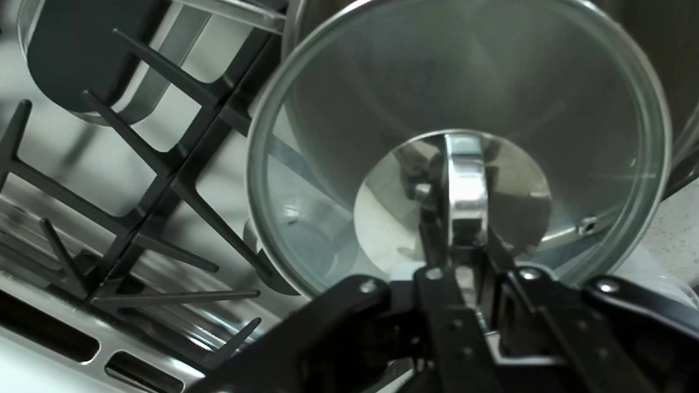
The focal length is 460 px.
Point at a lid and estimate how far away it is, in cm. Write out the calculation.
Position in the image: (483, 55)
Endpoints: (249, 142), (668, 122)
Span in pixels = sqrt((668 - 249)^2 + (142 - 122)^2) = 419 px
Actual span: about 15.6 cm
Distance = focal length * actual span / span in pixels = 460 * 15.6 / 419 = 17.1 cm
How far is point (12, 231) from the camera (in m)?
0.429
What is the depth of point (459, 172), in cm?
15.9
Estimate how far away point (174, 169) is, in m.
0.355
